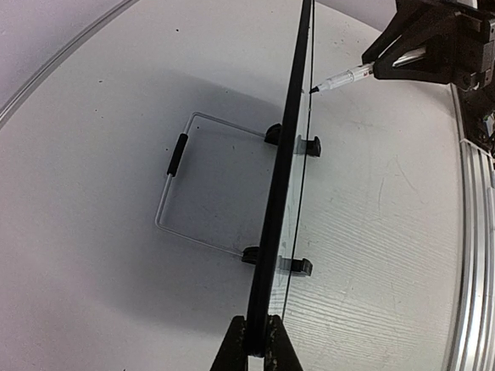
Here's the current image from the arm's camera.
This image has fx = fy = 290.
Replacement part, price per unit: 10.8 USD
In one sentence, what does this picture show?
A black-edged panel with a wire frame attached is seen nearly edge-on over a pale surface, with robotic grippers at the bottom and upper right.
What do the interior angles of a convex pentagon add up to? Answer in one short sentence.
They add up to 540 degrees.
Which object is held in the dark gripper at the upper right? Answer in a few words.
A white pen-like object
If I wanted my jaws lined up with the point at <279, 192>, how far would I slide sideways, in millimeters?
right 6 mm
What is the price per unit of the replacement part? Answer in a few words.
10.8 USD
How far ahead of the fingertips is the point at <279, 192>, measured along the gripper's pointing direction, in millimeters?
19 mm
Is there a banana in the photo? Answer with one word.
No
